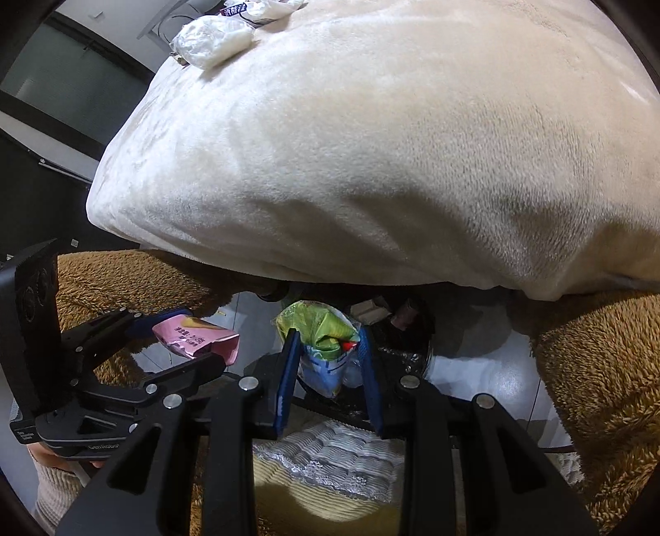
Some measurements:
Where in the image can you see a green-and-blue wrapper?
x=325, y=351
